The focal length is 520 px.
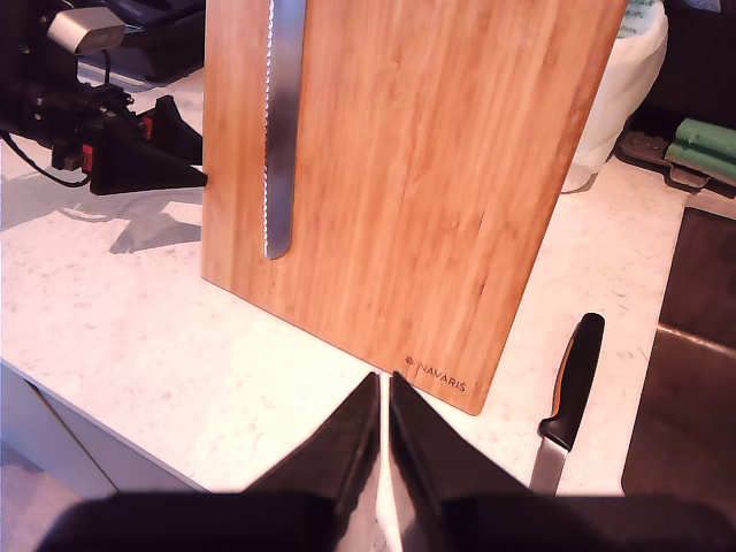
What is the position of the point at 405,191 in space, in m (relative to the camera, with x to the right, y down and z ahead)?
(0.020, -0.057, 0.349)

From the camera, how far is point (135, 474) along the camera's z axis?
0.393 m

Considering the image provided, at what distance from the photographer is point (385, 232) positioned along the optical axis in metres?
0.367

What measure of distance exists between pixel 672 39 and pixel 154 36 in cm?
63.8

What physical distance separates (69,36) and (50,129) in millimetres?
76

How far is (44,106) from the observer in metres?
0.419

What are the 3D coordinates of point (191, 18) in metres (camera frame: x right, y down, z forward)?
(-0.259, -0.363, 0.741)

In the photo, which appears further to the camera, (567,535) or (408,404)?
(408,404)

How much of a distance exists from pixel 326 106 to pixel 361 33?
5.2 centimetres

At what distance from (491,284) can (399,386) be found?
235 millimetres

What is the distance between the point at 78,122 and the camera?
42.1 centimetres

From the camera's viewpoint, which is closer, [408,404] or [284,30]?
[408,404]

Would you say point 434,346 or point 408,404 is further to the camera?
point 434,346

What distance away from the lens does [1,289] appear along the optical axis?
48.3 cm

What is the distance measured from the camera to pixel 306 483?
0.080m

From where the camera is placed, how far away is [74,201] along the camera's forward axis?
0.580 meters

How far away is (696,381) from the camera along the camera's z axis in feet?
2.212
